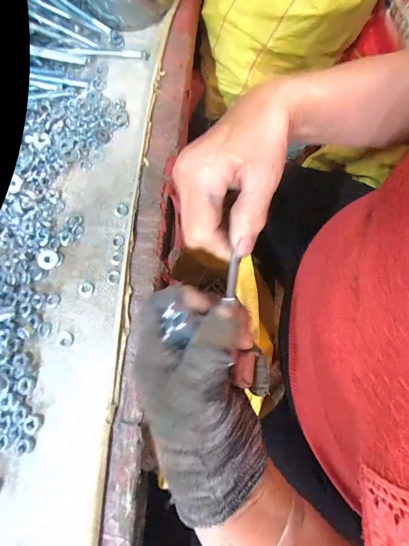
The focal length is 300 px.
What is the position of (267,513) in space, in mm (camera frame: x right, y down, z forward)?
(41, 143, 202)

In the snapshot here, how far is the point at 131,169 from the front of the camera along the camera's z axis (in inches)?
13.32

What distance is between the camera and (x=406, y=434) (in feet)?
0.52

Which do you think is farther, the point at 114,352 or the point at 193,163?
the point at 114,352

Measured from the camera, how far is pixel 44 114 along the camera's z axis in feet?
1.17

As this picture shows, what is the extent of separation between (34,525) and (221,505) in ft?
0.69

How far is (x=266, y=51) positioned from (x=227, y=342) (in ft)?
1.31

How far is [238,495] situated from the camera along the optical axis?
0.19 meters

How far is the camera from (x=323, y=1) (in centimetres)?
29.7

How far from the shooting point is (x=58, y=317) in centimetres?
32.8

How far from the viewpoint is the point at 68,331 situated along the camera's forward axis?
1.065ft

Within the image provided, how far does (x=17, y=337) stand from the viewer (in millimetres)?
327

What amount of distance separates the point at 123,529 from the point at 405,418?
0.26 m

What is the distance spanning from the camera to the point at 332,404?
0.24m

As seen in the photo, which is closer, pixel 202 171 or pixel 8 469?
pixel 202 171

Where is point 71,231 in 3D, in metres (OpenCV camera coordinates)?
(-0.139, -0.051, 0.340)

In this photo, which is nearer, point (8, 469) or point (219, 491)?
point (219, 491)

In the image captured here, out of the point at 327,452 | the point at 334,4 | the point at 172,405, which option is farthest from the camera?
the point at 334,4

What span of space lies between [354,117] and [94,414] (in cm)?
36.0

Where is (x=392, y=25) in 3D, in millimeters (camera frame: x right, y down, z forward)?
(263, -347, 341)

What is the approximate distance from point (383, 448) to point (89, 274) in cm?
28.8

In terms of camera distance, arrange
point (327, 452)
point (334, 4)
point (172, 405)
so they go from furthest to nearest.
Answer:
1. point (334, 4)
2. point (327, 452)
3. point (172, 405)

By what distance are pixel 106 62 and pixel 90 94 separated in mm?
51
